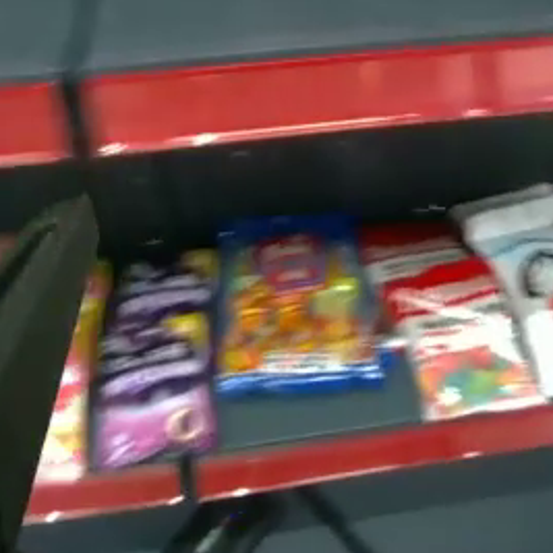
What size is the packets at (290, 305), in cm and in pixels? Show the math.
Physical size ≈ 17.2 cm
Opposite edges: (217, 310), (381, 300)
Size in pixels = √((381 - 217)² + (310 - 300)²) = 164 px
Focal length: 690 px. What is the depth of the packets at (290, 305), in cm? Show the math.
Depth = focal length · physical size / size in pixels = 690 · 17.2 / 164 = 72.4 cm
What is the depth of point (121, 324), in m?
0.723
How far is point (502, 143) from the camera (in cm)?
80.8
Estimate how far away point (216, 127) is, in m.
0.362
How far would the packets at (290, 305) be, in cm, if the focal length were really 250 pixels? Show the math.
Depth = focal length · physical size / size in pixels = 250 · 17.2 / 164 = 26.2 cm
